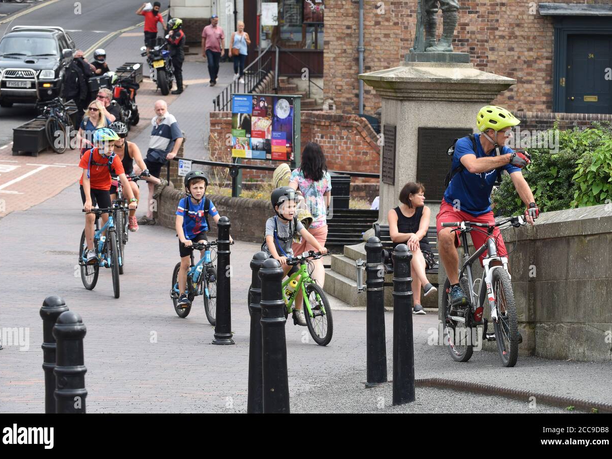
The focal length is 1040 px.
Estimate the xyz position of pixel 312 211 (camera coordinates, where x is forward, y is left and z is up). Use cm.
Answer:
(1117, -7, 19)

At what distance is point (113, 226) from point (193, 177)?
6.57 feet

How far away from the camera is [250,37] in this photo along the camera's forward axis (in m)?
35.5

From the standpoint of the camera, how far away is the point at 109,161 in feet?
41.1

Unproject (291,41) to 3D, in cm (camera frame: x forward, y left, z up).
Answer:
(3184, 45, 577)

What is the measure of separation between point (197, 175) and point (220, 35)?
22.1 m

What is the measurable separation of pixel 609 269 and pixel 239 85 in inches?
966

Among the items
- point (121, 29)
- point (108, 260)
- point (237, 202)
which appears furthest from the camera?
point (121, 29)

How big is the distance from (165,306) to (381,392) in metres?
4.93

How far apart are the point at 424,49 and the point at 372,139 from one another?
12.3m

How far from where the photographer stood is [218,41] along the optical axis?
3187 centimetres

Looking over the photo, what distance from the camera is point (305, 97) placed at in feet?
99.1

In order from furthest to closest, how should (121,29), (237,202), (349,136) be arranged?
(121,29) → (349,136) → (237,202)

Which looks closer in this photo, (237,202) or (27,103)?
(237,202)

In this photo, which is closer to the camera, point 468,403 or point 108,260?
point 468,403

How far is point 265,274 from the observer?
578 cm

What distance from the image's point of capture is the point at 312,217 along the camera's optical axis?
10914mm

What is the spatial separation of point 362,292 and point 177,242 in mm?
5171

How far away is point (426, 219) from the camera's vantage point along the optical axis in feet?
37.2

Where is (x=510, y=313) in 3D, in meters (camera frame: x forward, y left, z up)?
(7.22, -1.42, -0.58)

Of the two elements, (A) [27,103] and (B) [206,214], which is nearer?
(B) [206,214]

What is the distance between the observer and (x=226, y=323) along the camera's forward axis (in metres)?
9.64

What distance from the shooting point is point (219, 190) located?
735 inches
